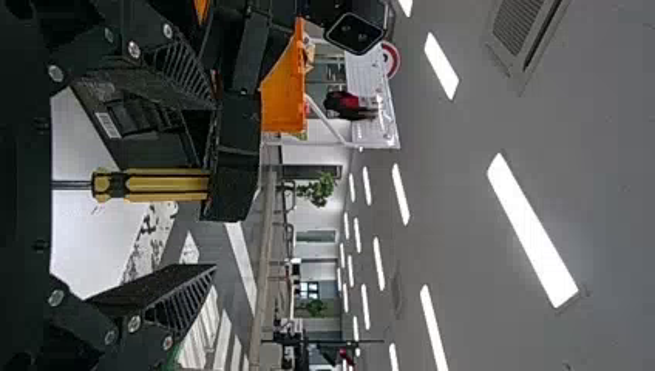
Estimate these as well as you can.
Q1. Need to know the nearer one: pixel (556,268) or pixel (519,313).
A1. pixel (556,268)

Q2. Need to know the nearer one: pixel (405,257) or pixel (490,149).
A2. pixel (490,149)

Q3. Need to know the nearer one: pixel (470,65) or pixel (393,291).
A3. pixel (470,65)

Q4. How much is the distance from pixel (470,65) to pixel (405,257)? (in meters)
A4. 3.45 m

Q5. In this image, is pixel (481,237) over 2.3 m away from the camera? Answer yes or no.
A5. yes

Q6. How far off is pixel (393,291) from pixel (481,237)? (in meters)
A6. 3.76 m

